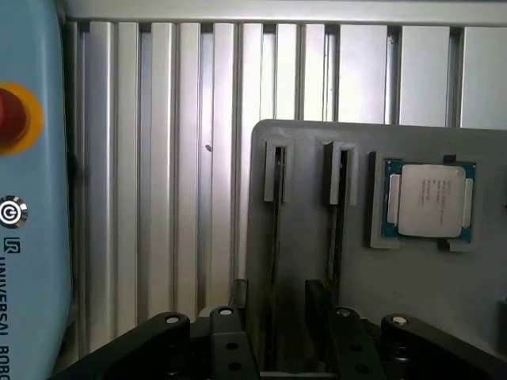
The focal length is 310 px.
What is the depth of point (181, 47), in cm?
20.1
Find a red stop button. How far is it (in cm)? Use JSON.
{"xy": [13, 114], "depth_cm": 14.8}
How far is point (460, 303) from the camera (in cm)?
19.5
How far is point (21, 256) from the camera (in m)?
0.17
